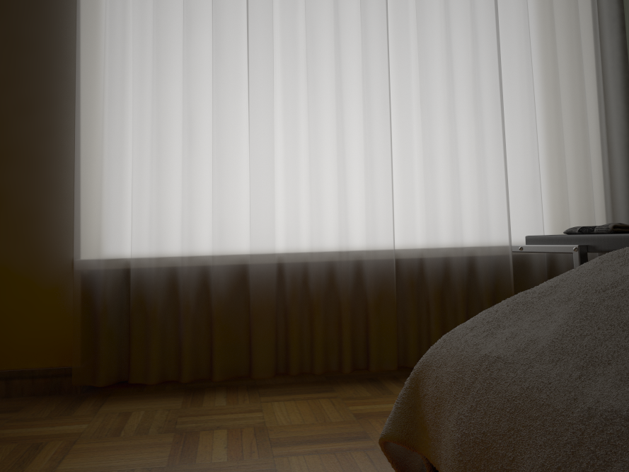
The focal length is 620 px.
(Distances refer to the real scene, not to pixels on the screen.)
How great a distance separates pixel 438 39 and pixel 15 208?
1.72 metres

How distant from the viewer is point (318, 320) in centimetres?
230

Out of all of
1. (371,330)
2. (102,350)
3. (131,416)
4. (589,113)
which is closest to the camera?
(131,416)

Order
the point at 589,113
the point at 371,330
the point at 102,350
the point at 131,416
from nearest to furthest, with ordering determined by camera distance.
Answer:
the point at 131,416
the point at 102,350
the point at 371,330
the point at 589,113

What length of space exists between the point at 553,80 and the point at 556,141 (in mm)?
243

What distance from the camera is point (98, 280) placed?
2.19m

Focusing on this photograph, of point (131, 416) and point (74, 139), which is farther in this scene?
point (74, 139)

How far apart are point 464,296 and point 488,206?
1.17 ft

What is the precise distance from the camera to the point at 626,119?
2517 mm

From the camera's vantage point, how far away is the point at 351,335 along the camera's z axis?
2.32 meters

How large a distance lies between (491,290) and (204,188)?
3.75 ft

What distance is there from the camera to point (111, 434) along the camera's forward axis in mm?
1787

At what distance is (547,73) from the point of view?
2.47m

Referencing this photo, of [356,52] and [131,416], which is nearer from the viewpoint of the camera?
[131,416]

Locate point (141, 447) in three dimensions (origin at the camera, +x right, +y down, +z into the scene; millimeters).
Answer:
(-452, 549, 1671)

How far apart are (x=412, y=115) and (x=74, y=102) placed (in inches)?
50.3

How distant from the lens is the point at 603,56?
2476 millimetres

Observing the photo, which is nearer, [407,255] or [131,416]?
[131,416]

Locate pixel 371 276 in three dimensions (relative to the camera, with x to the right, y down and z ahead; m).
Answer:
(0.21, 0.15, 2.32)

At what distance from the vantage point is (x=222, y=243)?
2.25m

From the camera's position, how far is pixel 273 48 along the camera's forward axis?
7.57ft

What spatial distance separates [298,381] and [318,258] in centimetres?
47

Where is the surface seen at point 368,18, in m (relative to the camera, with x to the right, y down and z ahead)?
(0.21, -0.83, 2.34)
